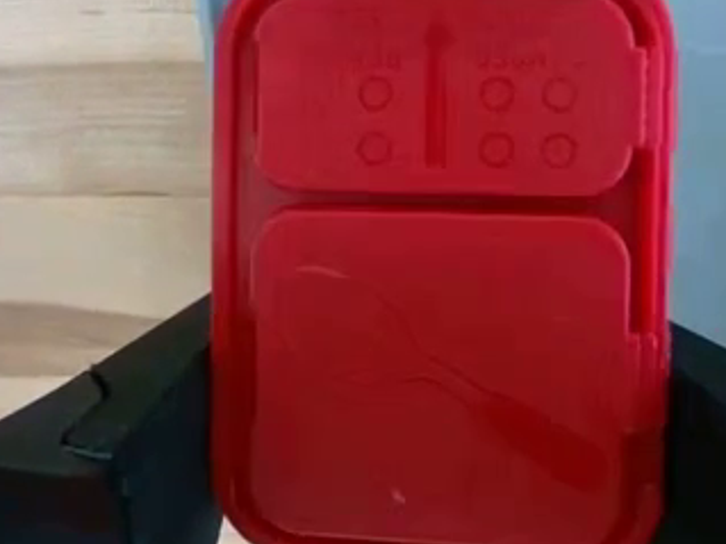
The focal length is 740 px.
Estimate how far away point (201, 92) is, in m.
0.17
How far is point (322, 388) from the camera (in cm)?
7.6
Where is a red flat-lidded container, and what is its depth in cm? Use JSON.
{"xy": [447, 83], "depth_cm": 7.3}
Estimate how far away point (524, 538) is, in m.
0.08
